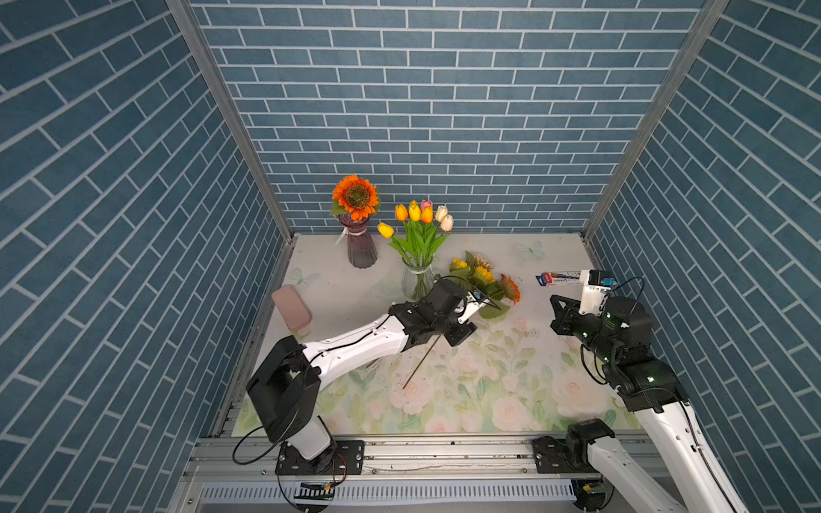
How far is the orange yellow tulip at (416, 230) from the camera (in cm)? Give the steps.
True span ≈ 18.2 cm
Endpoints: (413, 200), (418, 260)
Span in pixels = √((418 - 413)² + (260 - 200)²) = 60 px
Focal length ≈ 310 px
Depth = focal length · true span / span in pixels = 310 · 18.2 / 60 = 94.0 cm
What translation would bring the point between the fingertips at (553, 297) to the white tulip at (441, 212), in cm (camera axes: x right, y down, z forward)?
-25.2, -21.7, 13.9
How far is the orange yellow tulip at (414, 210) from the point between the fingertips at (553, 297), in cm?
41.5
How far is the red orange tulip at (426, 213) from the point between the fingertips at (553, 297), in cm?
38.0
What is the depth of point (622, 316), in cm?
50.6
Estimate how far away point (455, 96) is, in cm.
87.1
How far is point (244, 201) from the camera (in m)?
0.985
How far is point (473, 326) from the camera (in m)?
0.733
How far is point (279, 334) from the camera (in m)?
0.963
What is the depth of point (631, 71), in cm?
83.0
